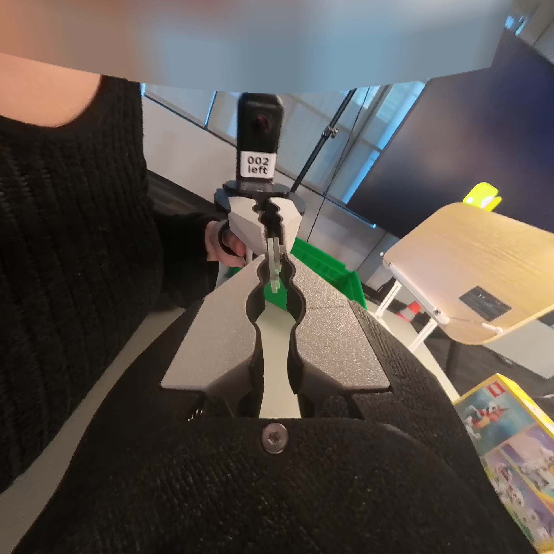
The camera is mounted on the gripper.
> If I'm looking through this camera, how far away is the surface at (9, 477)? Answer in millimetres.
The camera is 134 millimetres from the surface at (9, 477).
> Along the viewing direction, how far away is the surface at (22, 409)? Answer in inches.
That's 5.1 inches.
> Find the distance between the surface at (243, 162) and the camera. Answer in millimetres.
Around 259 millimetres.
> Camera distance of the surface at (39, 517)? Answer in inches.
That's 1.7 inches.
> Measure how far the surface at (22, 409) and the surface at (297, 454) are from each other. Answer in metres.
About 0.172 metres, straight-line.
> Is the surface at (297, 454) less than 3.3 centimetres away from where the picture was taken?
No
